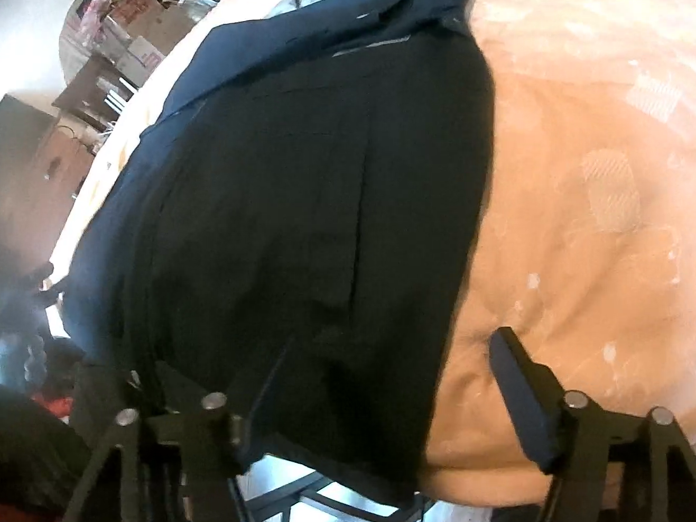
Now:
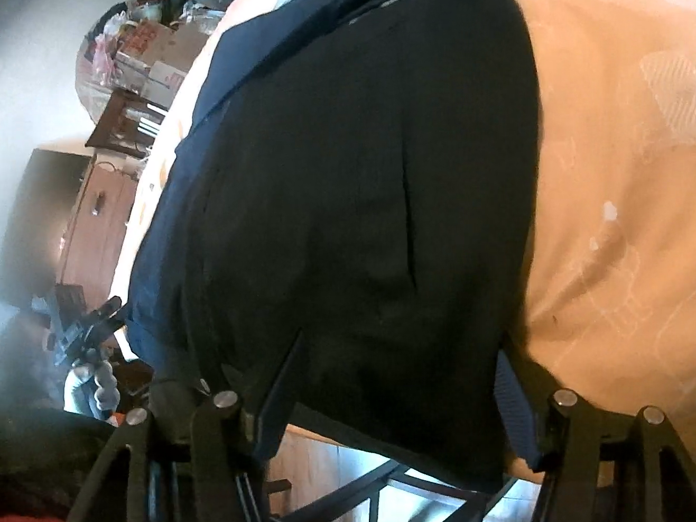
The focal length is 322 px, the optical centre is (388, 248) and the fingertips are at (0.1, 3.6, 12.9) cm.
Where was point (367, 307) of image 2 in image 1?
[307, 326]
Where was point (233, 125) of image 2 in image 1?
[203, 127]
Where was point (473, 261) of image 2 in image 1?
[410, 302]
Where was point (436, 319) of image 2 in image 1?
[370, 347]
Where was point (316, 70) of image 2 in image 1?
[297, 97]
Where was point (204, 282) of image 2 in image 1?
[151, 276]
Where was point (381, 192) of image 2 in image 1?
[335, 226]
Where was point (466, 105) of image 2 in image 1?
[425, 168]
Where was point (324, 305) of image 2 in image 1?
[268, 319]
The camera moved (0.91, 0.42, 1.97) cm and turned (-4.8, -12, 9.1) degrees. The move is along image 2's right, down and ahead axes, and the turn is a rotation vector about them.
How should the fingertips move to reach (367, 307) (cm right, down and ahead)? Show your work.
In image 1: (307, 326)
Lens distortion: too large to triangulate
Depth by eye ≈ 13.5 cm
Right of the camera = (x - centre x) · depth / focal length = (367 - 388) · 13.5 / 322 = -0.9 cm
Down from the camera = (y - centre y) · depth / focal length = (307 - 248) · 13.5 / 322 = 2.5 cm
From the fingertips = (right, down, depth) - fingertips = (-0.9, 2.5, 13.5) - (0.1, 3.6, 12.9) = (-1.0, -1.1, 0.6) cm
Between the fingers? maybe
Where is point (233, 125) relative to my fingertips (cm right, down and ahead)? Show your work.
In image 1: (203, 127)
Lens distortion: too large to triangulate
Depth by eye ≈ 27.5 cm
Right of the camera ≈ -15.4 cm
Down from the camera ≈ -12.2 cm
From the fingertips = (right, down, depth) - fingertips = (-15.4, -12.2, 27.5) - (0.1, 3.6, 12.9) = (-15.5, -15.8, 14.6) cm
Between the fingers? no
